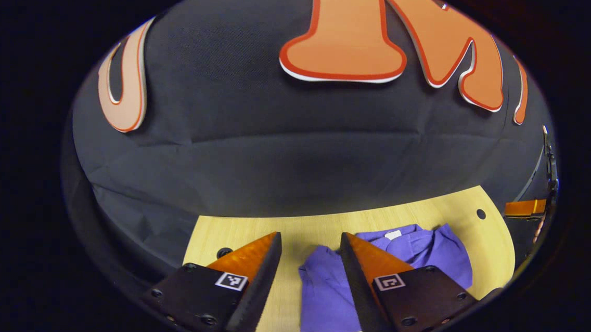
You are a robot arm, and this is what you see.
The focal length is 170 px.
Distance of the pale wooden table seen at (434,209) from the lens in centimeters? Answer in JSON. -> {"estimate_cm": 40.7}
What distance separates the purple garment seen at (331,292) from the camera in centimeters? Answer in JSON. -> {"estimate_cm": 27.0}
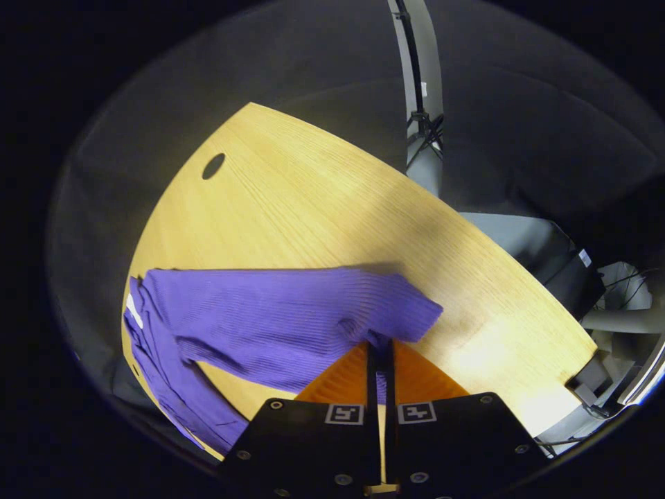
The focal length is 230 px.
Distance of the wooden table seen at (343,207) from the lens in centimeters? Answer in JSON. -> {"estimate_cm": 19.3}
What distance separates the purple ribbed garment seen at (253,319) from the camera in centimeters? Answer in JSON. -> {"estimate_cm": 18.6}
